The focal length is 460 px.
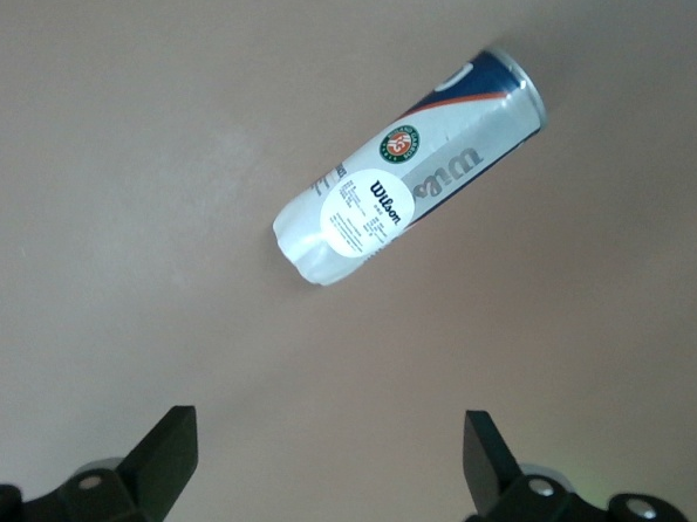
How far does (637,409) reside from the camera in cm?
47.3

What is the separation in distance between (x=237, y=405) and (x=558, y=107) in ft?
1.353

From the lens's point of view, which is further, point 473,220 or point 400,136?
point 473,220

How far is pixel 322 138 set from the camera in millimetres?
382

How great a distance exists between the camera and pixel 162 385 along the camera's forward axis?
45.9cm

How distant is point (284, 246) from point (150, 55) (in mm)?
186

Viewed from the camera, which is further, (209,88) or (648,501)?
(209,88)

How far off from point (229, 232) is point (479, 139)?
0.227m

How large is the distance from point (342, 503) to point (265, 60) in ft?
1.529

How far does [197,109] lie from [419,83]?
18.3cm

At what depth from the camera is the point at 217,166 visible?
38.9 centimetres

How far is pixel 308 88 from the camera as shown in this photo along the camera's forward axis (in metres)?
0.369

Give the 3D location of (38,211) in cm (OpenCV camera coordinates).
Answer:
(-27.1, -4.3, 40.0)

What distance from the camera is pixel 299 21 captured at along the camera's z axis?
13.93 inches

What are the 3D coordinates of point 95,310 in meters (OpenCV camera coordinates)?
(-0.239, 0.047, 0.432)

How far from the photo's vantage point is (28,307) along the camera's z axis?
0.430 meters

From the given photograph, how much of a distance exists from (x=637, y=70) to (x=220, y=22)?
0.338 meters

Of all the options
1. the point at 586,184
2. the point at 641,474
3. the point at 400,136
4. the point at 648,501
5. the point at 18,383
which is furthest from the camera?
the point at 641,474

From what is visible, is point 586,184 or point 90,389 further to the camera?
point 90,389

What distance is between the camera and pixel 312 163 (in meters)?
0.389

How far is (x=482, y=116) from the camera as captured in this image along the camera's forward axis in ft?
1.012

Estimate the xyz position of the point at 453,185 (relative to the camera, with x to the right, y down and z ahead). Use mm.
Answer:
(77, -55, 330)

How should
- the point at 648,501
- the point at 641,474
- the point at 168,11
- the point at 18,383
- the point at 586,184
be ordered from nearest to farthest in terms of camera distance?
the point at 648,501
the point at 168,11
the point at 586,184
the point at 18,383
the point at 641,474
